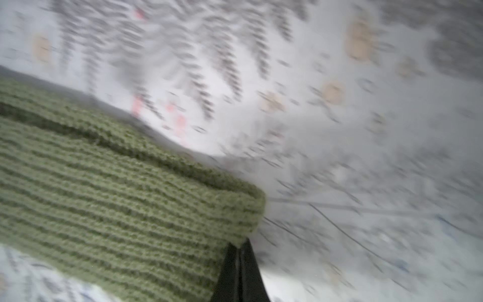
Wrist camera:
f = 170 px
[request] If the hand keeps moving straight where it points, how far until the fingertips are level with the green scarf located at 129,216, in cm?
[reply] 1.0 centimeters.
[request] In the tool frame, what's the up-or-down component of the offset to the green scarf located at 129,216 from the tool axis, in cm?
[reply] 1.1 centimeters up.
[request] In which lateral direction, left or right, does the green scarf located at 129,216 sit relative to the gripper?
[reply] Left.
